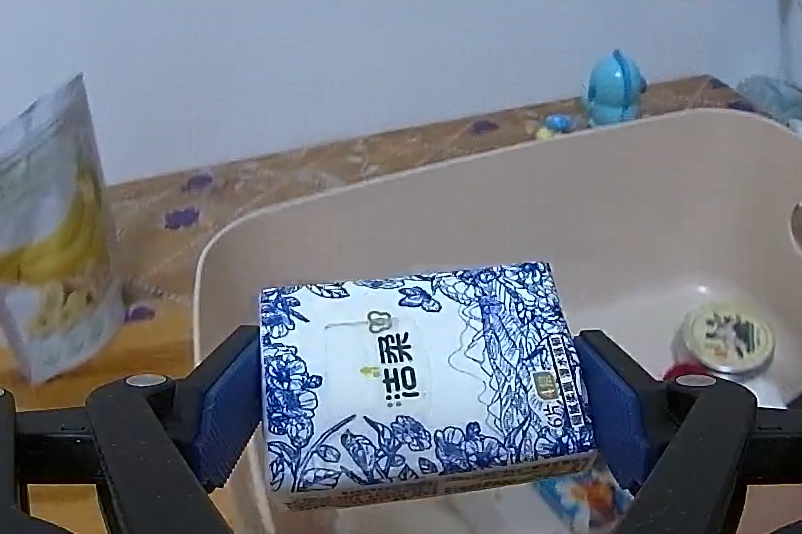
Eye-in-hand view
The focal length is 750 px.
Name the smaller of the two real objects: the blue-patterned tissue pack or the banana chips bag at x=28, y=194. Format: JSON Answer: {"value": "blue-patterned tissue pack"}
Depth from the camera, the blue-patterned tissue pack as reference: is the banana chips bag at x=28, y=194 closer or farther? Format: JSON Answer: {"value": "farther"}
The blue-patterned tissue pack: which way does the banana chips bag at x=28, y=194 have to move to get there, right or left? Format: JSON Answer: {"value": "right"}
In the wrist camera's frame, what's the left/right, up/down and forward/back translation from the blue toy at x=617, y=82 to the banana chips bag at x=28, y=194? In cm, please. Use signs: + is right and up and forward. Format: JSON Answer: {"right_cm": -37.5, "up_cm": -8.4, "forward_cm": -22.5}
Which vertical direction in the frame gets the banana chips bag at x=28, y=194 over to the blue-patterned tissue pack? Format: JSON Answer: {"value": "down"}
